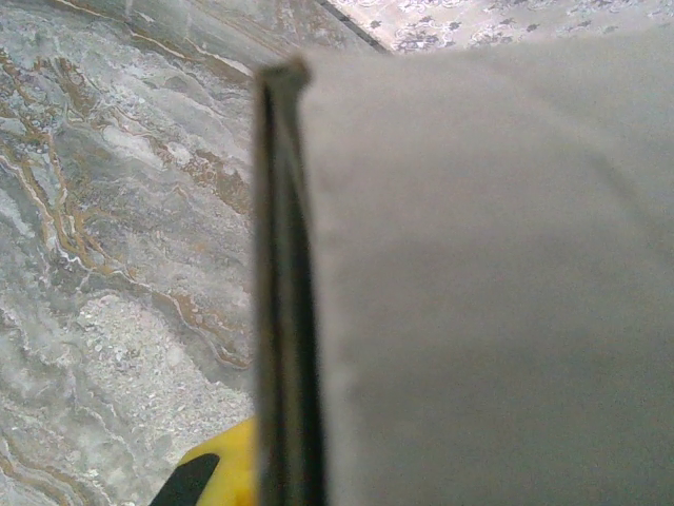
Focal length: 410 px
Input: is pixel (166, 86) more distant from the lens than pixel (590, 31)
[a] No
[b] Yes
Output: [a] No
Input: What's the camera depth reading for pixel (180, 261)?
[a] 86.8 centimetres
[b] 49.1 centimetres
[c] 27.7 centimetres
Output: [c] 27.7 centimetres
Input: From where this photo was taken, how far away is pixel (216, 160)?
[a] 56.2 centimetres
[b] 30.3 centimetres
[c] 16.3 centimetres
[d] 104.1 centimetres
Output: [b] 30.3 centimetres
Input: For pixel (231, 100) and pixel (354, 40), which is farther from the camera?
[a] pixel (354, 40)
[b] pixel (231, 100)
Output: [a] pixel (354, 40)
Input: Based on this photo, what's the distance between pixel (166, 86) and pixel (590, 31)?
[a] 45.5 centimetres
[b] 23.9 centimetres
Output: [a] 45.5 centimetres
